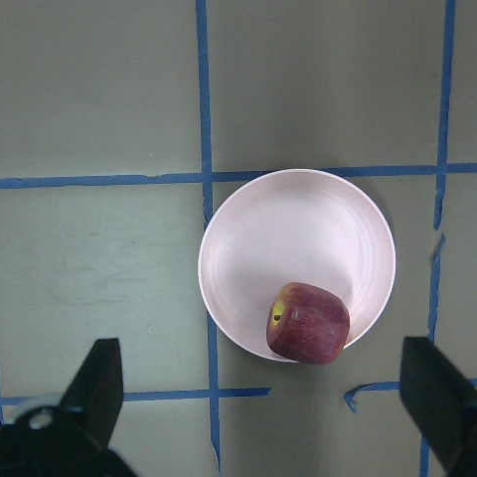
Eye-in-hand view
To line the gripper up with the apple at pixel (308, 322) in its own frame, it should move 5.6cm right and 9.0cm down.
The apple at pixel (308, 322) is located 26.7cm from the end effector's fingertips.
